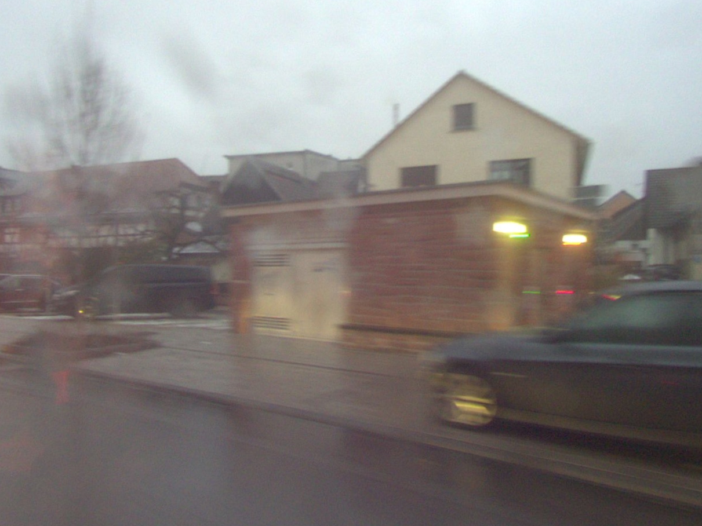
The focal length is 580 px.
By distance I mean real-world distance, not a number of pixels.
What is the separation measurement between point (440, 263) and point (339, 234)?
254 cm

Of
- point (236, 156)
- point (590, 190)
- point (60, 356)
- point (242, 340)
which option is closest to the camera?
point (60, 356)

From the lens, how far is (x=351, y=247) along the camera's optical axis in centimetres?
1169

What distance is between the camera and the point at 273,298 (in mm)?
13309

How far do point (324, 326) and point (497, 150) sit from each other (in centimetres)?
1508

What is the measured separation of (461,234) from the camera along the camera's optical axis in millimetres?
10326

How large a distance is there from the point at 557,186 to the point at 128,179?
17357mm

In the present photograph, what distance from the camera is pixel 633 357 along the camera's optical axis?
4721 mm

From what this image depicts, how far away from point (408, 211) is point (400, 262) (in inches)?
38.9

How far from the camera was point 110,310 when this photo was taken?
1812 cm

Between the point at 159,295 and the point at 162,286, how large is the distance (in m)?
0.34

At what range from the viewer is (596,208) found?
1494cm

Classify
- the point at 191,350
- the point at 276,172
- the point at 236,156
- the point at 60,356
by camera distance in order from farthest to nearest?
the point at 236,156, the point at 276,172, the point at 191,350, the point at 60,356

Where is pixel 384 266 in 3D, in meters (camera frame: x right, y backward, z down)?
(0.62, -11.28, 0.06)

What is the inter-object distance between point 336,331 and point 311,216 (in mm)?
2507

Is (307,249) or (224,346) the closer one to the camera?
(224,346)

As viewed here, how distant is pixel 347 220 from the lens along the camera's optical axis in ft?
38.5

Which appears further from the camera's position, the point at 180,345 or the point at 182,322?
the point at 182,322

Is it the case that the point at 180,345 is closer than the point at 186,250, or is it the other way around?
the point at 180,345

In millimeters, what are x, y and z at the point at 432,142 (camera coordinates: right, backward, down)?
(3544, -25672, -5151)

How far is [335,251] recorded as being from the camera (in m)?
12.2

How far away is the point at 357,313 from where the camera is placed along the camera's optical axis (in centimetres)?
1164

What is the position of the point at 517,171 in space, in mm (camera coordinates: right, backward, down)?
(6831, -24472, -3647)
